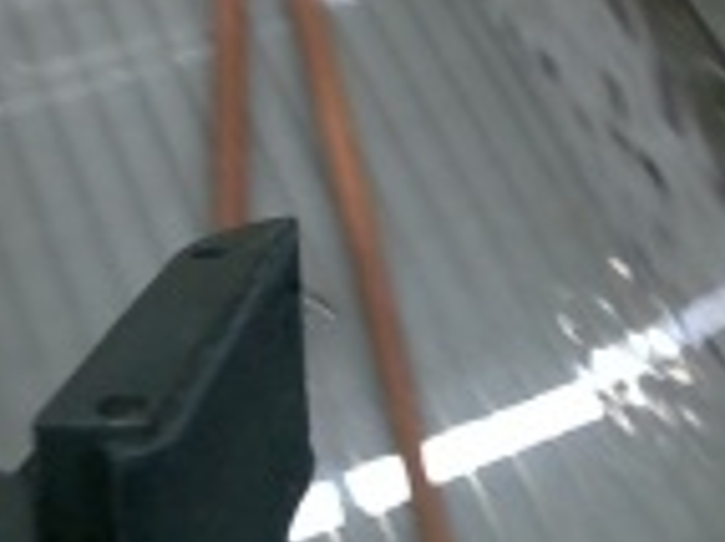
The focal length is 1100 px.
[INFO] farther from camera (the surface at [200, 93] vs the surface at [159, 392]): the surface at [200, 93]
[INFO] the chopsticks @ [347, 159] z-depth: 26.0 cm
[INFO] depth reading for the surface at [48, 504]: 7.3 cm
[INFO] the surface at [418, 519] camera depth: 23.0 cm
